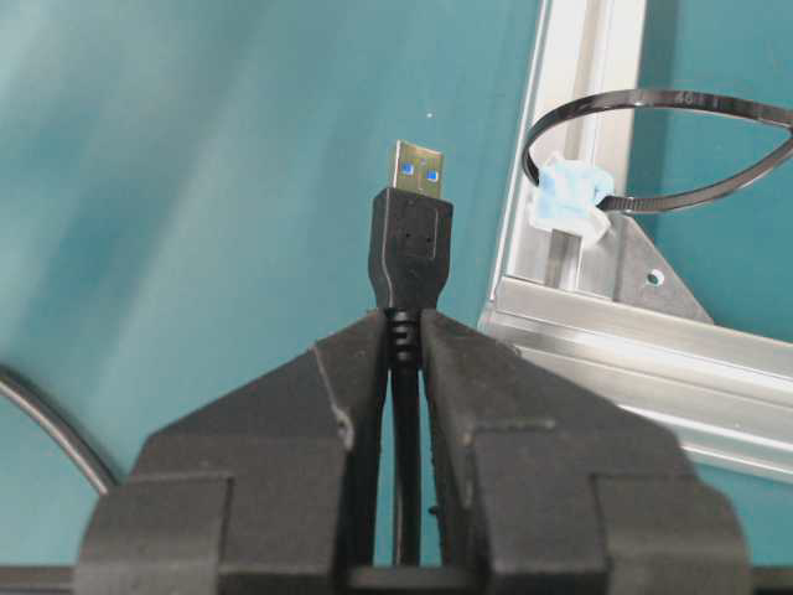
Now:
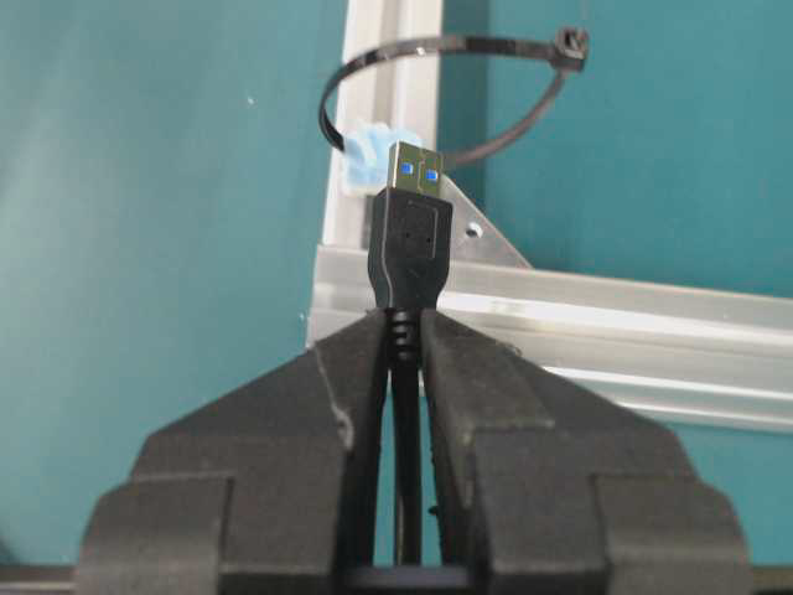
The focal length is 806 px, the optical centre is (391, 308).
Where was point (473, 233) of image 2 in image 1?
[655, 280]
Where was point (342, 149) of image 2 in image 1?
[537, 182]
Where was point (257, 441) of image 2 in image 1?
on the gripper
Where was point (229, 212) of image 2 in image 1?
hidden
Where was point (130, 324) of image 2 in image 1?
[302, 329]
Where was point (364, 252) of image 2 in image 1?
[548, 288]
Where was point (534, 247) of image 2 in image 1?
[704, 296]
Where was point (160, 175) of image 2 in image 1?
[337, 182]
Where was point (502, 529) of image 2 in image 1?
on the gripper
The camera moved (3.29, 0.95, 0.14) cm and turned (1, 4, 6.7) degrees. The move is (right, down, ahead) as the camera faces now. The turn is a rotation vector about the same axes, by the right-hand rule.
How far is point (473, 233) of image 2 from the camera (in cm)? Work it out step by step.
In image 1: (655, 280)
Lens distortion: small
With the camera's turn undone = (655, 280) rotated by (-1, -4, -6.7) degrees = (590, 268)
Shift in x = 590 - 473 = 117 px
Pixels from centre = 590 - 391 = 199 px
Depth = (focal length * move right - pixels from centre * move ahead) / shift = (806 * 3.29 - 199 * 0.14) / 117 = (2651.74 - 27.86) / 117 = 2623.88 / 117 = 22.4 cm
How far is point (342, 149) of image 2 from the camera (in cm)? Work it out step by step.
In image 1: (537, 182)
Lens distortion: small
With the camera's turn undone = (537, 182) rotated by (-1, -4, -6.7) degrees = (465, 185)
Shift in x = 465 - 342 = 123 px
Pixels from centre = 465 - 391 = 74 px
Depth = (focal length * move right - pixels from centre * move ahead) / shift = (806 * 3.29 - 74 * 0.14) / 123 = (2651.74 - 10.36) / 123 = 2641.38 / 123 = 21.5 cm
